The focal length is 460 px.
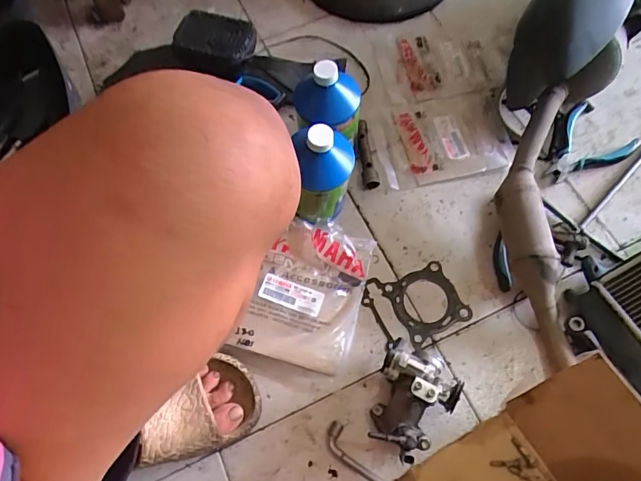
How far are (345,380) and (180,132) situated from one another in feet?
1.526

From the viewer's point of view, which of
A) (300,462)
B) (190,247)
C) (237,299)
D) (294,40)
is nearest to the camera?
(190,247)

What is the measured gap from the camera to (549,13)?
2.127ft

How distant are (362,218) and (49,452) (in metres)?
0.508

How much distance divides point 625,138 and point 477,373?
466 millimetres

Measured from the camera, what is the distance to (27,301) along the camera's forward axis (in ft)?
0.685

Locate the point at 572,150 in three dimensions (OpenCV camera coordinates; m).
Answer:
(0.394, -0.141, 0.720)

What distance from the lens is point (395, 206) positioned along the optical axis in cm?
68.9

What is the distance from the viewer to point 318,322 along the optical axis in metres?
0.608

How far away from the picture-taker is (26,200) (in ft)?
0.695

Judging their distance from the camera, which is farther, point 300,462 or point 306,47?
point 306,47

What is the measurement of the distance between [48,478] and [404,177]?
582mm

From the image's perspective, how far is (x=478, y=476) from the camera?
53.9cm

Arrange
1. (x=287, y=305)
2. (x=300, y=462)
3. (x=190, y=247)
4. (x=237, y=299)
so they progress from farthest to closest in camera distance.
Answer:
1. (x=287, y=305)
2. (x=300, y=462)
3. (x=237, y=299)
4. (x=190, y=247)

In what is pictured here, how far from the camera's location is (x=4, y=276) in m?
0.213

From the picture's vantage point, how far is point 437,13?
3.020ft

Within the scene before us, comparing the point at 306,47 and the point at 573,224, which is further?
the point at 306,47

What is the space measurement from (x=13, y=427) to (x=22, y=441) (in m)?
0.010

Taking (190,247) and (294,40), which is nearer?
(190,247)

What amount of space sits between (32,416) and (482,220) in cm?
60.0

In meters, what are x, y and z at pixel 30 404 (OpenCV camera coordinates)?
(-0.139, 0.079, 0.221)

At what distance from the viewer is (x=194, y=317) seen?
225 millimetres

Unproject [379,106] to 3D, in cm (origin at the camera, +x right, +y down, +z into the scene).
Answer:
(9.8, -22.3, 76.9)
